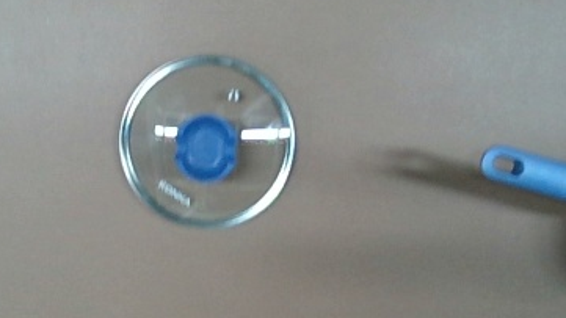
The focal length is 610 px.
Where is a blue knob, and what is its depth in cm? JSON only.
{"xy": [206, 137], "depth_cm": 55.0}
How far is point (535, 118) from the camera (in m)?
0.608
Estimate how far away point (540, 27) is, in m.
0.595
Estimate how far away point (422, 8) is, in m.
0.592
